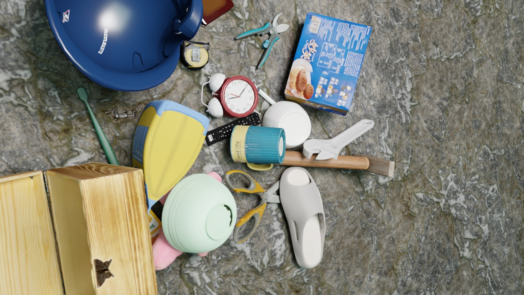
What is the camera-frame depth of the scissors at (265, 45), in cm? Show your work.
Edges: (281, 13), (256, 68)
Physical size across the view ≈ 14.1 cm
Size in pixels = √((281 − 256)² + (68 − 13)²) = 60 px
Focal length ≈ 380 px
Distance = focal length × physical size ÷ size in pixels = 380 × 14.1 ÷ 60 = 89.3 cm
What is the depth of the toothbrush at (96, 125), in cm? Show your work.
Edges: (79, 87), (114, 164)
Physical size across the view ≈ 16.7 cm
Size in pixels = √((114 − 79)² + (164 − 87)²) = 85 px
Distance = focal length × physical size ÷ size in pixels = 380 × 16.7 ÷ 85 = 74.7 cm
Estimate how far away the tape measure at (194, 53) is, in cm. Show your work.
Edges: (180, 55), (209, 55)
Physical size across the view ≈ 6.2 cm
Size in pixels = 209 − 180 = 29 px
Distance = focal length × physical size ÷ size in pixels = 380 × 6.2 ÷ 29 = 81.2 cm
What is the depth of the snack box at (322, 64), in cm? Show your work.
Edges: (339, 19), (314, 107)
Physical size across the view ≈ 21.7 cm
Size in pixels = √((339 − 314)² + (107 − 19)²) = 91 px
Distance = focal length × physical size ÷ size in pixels = 380 × 21.7 ÷ 91 = 90.6 cm
